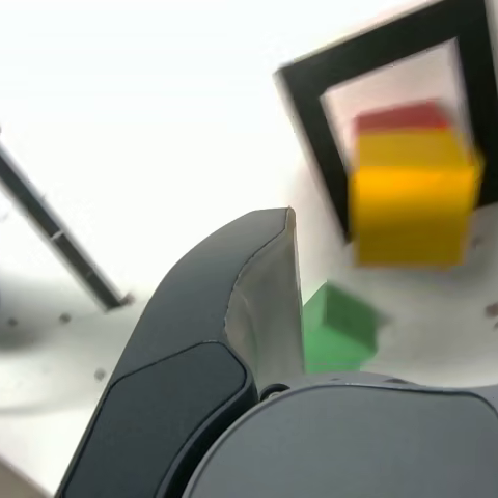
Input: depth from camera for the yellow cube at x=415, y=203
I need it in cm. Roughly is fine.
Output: 14 cm.
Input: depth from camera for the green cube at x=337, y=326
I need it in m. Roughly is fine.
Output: 0.24 m.
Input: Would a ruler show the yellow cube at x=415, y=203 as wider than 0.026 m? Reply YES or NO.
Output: YES.
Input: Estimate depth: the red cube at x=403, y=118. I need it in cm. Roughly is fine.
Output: 18 cm.
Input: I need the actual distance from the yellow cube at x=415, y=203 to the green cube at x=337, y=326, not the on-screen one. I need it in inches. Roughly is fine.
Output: 5 in.
